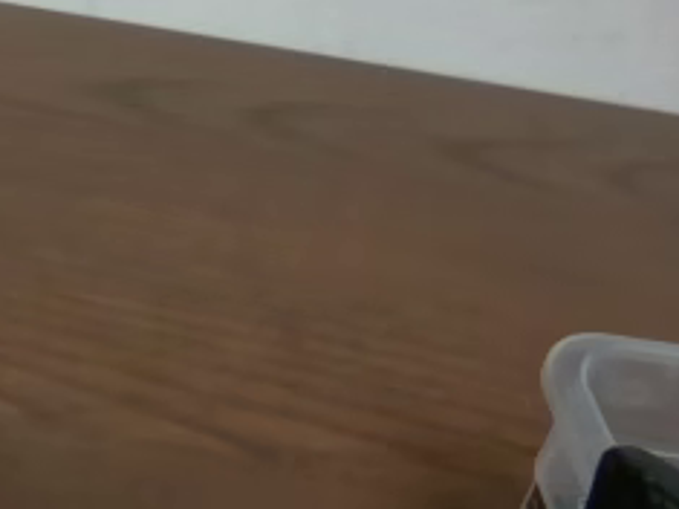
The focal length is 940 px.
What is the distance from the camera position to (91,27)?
0.576 m

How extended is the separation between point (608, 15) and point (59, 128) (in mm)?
353

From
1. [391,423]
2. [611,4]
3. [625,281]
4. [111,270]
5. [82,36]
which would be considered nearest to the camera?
[391,423]

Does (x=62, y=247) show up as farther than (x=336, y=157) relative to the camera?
No

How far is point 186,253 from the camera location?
1.355ft

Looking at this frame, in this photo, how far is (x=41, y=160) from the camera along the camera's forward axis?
17.30 inches

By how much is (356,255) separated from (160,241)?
92 mm

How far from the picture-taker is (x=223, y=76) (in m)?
0.562

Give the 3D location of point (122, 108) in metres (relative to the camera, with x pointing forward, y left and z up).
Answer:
(0.502, 0.119, 0.080)

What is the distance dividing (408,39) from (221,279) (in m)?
0.274

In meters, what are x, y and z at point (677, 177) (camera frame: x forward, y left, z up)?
(0.595, -0.188, 0.046)

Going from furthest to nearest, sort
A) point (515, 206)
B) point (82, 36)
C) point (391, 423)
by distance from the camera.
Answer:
point (82, 36) → point (515, 206) → point (391, 423)

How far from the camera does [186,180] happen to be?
0.459 metres

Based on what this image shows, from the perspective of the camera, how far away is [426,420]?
0.370m

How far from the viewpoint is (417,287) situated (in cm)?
43.8

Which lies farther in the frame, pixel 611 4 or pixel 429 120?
pixel 611 4

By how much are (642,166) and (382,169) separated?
170mm

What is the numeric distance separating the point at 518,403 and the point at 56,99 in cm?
27.6

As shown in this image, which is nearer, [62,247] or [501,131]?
[62,247]

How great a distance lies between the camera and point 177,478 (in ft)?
1.027

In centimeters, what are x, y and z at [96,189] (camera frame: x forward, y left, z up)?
(43.4, 11.5, 3.0)

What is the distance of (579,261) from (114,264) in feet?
0.754

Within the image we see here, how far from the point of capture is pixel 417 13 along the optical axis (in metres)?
0.607
